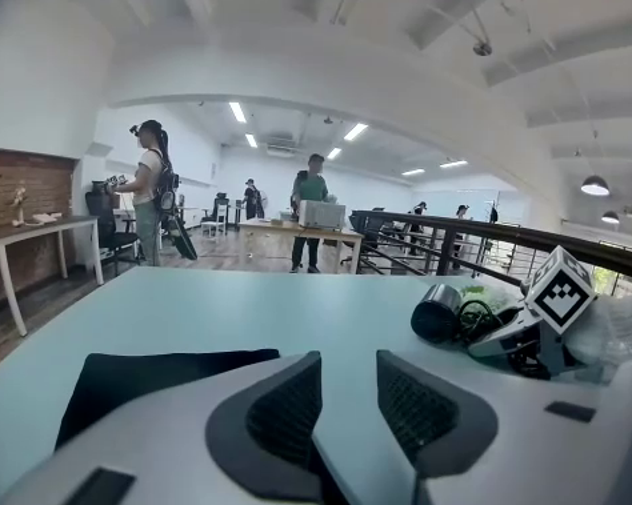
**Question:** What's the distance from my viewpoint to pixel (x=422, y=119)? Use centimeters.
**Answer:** 216.5cm.

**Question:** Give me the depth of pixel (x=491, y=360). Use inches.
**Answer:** 8.8in.

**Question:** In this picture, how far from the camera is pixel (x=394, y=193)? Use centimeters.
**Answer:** 555.8cm.

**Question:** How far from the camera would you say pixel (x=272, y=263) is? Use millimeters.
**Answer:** 3289mm.

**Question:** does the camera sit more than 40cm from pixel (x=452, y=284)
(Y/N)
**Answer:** Y.

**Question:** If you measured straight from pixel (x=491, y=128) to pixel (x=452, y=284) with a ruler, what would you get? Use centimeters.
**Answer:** 374.9cm.

